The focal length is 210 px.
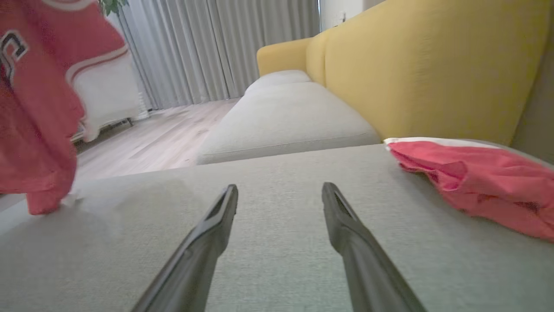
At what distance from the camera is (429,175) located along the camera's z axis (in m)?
0.22

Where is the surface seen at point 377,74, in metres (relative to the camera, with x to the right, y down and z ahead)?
(0.305, -0.303, 0.648)

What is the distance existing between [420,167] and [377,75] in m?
0.52

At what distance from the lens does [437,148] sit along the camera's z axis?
0.889ft

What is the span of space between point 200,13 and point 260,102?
10.166ft

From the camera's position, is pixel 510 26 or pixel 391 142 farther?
pixel 510 26

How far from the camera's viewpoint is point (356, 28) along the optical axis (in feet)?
2.70

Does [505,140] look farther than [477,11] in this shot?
Yes

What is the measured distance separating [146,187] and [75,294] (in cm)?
20.6

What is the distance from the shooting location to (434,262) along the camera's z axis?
0.18 m

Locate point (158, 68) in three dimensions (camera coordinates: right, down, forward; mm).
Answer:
(-1932, -1704, 3427)

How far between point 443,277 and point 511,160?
18.7cm

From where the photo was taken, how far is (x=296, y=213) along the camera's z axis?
0.845ft

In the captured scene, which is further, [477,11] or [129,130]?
[129,130]

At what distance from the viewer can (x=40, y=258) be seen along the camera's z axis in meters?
0.26

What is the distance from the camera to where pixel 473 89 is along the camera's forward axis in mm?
469

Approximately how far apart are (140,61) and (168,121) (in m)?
1.59

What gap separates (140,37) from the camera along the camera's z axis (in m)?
3.22

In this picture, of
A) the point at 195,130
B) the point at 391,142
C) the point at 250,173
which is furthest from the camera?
the point at 195,130

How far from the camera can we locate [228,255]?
218mm

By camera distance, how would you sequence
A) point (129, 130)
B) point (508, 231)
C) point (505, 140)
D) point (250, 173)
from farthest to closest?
point (129, 130) > point (505, 140) > point (250, 173) > point (508, 231)

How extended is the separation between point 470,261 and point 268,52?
300.6 centimetres

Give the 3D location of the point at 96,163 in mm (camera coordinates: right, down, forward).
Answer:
(-1501, -86, 1737)
